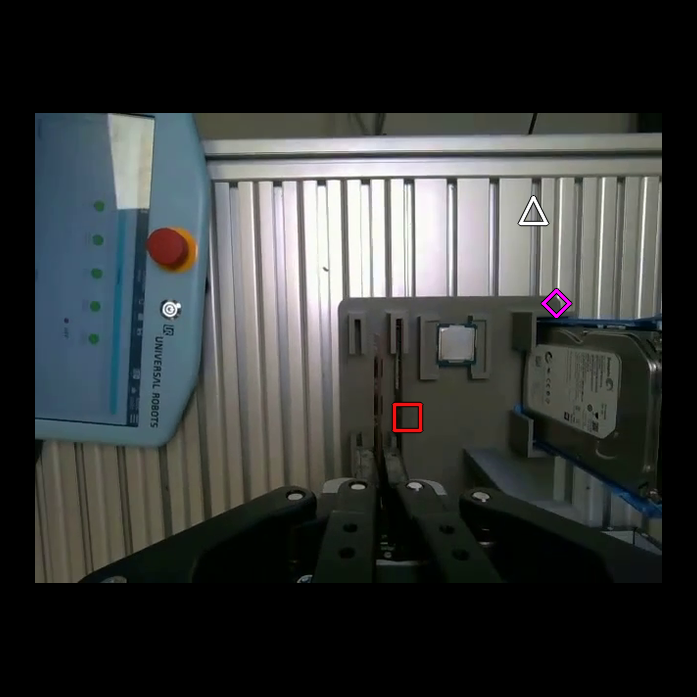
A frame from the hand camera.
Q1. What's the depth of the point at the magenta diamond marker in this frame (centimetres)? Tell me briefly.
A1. 36.0 cm, roughly.

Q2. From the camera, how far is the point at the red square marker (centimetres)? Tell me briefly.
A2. 36.3 cm from the camera.

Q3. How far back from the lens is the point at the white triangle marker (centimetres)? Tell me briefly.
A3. Its depth is about 35.8 cm.

